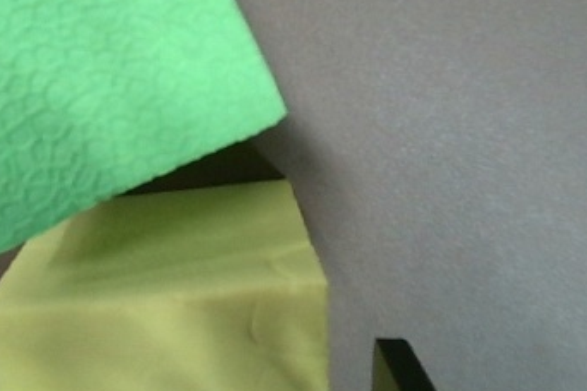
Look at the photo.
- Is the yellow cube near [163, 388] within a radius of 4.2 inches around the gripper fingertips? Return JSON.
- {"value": true}
